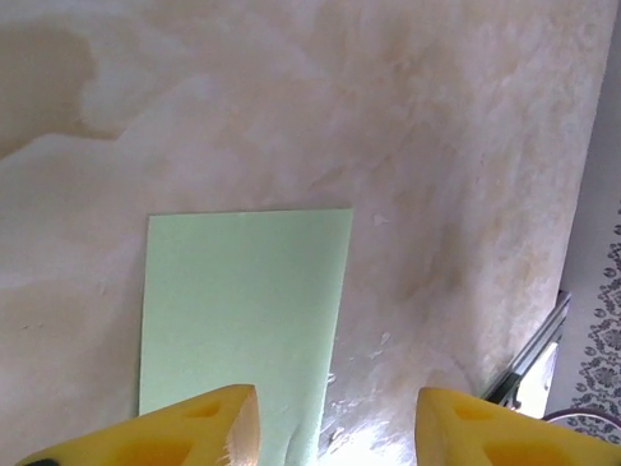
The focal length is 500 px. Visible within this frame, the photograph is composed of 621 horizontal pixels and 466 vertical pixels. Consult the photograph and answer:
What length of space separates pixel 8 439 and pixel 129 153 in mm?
76

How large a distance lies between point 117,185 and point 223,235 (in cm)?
4.1

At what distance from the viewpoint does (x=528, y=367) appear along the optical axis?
57.2cm

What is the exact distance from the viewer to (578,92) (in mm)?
463

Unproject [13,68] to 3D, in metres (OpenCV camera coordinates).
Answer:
(-0.062, -0.034, 0.106)

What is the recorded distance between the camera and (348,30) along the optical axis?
0.18 m

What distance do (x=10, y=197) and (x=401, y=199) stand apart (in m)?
0.17

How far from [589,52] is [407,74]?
342 millimetres

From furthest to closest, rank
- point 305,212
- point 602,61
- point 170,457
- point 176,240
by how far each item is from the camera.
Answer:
point 602,61
point 305,212
point 176,240
point 170,457

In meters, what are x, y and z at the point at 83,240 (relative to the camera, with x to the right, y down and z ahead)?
(-0.057, 0.002, 0.127)

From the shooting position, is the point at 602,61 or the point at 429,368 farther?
the point at 602,61

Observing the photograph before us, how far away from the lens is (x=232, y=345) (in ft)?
0.59

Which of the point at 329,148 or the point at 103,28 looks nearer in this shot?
the point at 103,28

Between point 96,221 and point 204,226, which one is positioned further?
point 204,226

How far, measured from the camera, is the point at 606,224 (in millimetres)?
627

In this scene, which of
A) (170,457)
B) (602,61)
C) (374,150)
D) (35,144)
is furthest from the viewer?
(602,61)

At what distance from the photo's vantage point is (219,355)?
175 millimetres

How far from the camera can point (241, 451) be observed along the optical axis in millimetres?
80

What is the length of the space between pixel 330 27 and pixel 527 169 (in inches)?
10.82

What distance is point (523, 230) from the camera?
42.6cm

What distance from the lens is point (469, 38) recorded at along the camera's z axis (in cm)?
26.2

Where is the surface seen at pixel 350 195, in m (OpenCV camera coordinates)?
(0.017, -0.016, 0.212)
